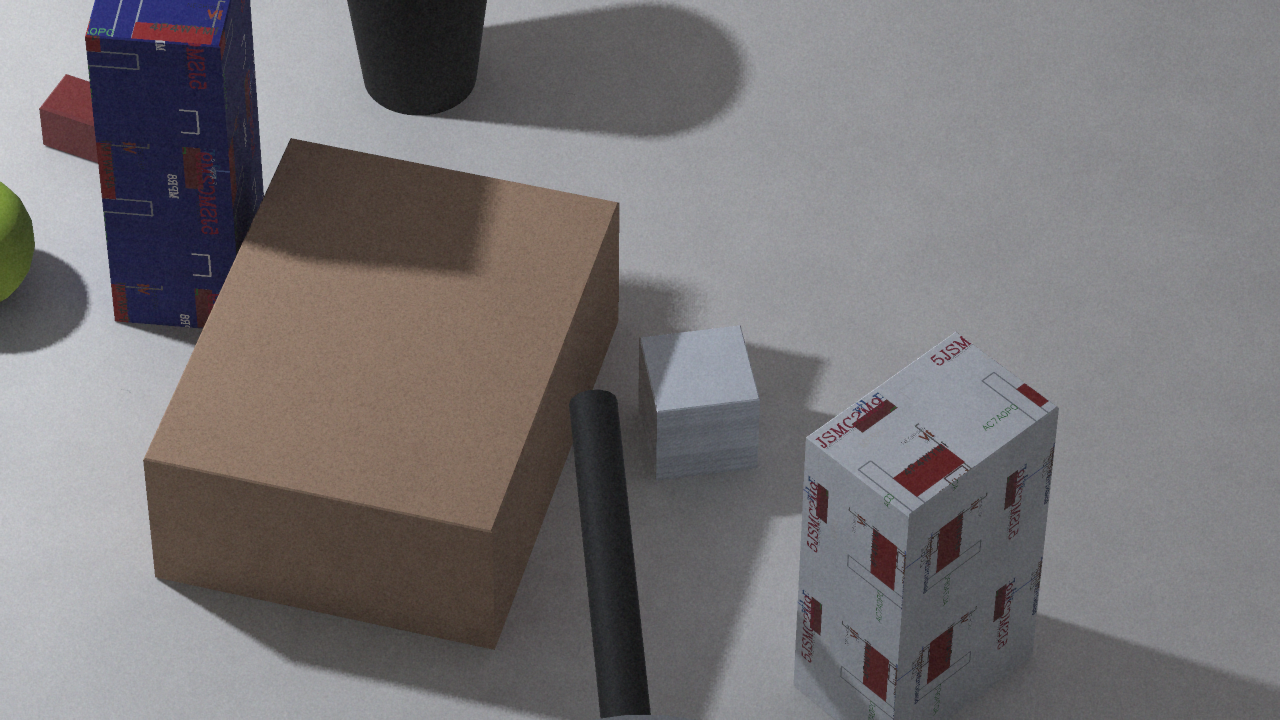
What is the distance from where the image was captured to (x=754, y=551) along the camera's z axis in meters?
2.234

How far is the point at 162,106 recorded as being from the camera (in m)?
2.220

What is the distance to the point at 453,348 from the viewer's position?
2.207 metres

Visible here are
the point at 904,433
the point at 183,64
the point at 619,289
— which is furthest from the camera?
the point at 619,289

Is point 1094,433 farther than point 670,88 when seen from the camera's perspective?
No

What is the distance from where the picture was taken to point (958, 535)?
81.38 inches

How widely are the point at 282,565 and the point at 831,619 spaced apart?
260mm

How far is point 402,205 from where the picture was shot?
2.271 metres

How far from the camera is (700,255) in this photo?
2367 mm

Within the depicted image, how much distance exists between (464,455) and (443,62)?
312 millimetres

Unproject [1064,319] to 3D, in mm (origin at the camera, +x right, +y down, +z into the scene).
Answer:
(209, -20, 2339)

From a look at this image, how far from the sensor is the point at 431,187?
2.279 metres

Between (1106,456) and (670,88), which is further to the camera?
(670,88)

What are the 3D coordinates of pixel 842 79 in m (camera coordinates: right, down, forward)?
(0.105, -0.145, 2.455)

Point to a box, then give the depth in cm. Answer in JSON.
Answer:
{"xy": [174, 150], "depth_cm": 224.0}

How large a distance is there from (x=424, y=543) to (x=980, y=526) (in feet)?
0.843

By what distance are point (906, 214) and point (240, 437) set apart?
40.0cm

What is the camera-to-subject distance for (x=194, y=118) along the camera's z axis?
2.223 metres
